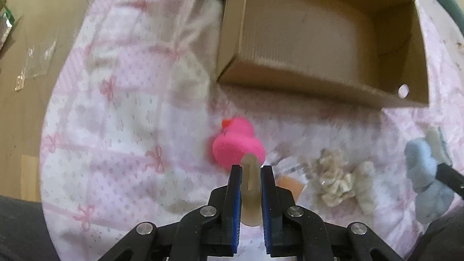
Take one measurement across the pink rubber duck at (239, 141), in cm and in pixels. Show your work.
Real size ≈ 4.2 cm
Opposite edges: (211, 146), (259, 139)
Size in pixels = √((259 − 211)² + (146 − 139)²) = 49 px
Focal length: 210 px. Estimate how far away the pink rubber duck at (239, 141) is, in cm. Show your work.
Distance from the camera = focal length × real size / size in pixels = 210 × 4.2 / 49 = 18.0 cm
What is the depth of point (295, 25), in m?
0.26
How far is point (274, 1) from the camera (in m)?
0.26
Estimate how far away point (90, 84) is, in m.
0.18
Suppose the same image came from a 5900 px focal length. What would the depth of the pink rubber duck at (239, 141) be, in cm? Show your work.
Distance from the camera = focal length × real size / size in pixels = 5900 × 4.2 / 49 = 505.7 cm
